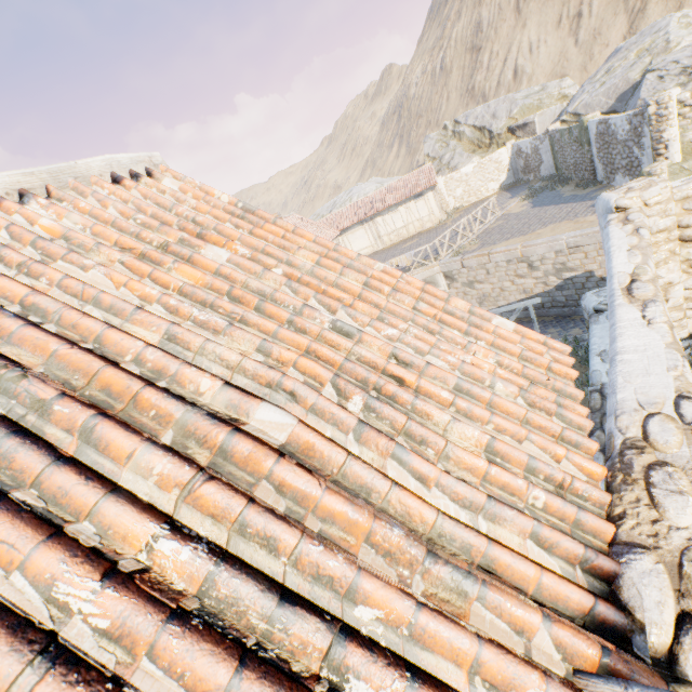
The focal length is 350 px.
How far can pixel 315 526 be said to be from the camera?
1.30 metres

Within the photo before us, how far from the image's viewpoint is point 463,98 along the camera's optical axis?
54.1 metres

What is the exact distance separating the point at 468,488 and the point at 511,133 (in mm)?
35643

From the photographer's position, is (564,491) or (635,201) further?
(635,201)

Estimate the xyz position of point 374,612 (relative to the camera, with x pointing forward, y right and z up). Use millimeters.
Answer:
(1141, 94, -879)

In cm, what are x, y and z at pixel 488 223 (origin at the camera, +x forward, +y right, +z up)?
(2097, 862, 744)

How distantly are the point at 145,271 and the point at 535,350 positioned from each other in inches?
113

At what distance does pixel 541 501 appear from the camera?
5.39 feet

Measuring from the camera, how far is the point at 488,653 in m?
1.10

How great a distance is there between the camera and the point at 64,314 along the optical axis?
1698mm

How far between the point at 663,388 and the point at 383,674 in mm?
2354

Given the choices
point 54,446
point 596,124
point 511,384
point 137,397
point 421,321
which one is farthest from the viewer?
point 596,124

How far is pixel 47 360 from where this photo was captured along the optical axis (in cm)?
151

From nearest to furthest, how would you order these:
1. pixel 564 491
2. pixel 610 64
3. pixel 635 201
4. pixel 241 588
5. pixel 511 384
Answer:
1. pixel 241 588
2. pixel 564 491
3. pixel 511 384
4. pixel 635 201
5. pixel 610 64

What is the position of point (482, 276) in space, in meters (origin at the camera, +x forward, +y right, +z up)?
(16.66, 6.58, 3.36)

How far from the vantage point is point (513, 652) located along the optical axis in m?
1.14

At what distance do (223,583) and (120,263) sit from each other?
1932 mm

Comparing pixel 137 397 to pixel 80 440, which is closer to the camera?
pixel 80 440

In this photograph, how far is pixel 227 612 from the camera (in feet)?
3.48

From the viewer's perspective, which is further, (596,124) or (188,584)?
(596,124)

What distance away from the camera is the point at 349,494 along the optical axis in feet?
4.69

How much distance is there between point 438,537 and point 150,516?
109cm

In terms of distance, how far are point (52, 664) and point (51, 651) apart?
0.11 feet
